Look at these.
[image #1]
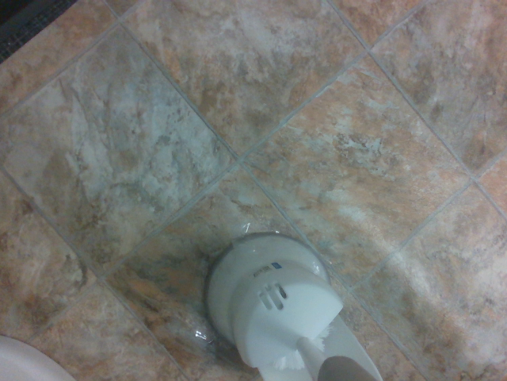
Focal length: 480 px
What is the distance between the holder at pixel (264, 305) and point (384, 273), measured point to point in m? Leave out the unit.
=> 0.229
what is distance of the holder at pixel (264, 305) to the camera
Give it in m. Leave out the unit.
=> 0.380
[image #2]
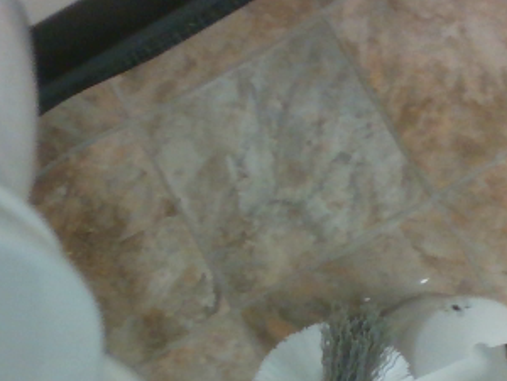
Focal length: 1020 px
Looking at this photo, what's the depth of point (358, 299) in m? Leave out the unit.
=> 0.894
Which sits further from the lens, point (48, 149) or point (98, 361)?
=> point (48, 149)
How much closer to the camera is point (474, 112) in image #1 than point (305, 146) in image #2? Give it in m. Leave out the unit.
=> 0.356
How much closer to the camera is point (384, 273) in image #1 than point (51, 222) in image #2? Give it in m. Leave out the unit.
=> 0.371
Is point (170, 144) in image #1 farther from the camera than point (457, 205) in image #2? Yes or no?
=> no
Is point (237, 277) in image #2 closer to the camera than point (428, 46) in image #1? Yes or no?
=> no
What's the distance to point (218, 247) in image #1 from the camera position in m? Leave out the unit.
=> 0.541
